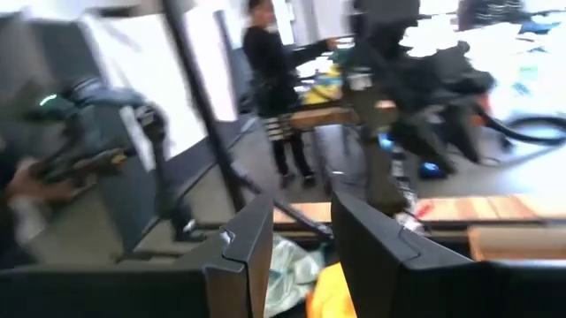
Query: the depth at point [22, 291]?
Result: 0.033 m from the camera.
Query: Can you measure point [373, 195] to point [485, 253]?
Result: Looks like 0.263 m.
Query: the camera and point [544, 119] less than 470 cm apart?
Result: yes
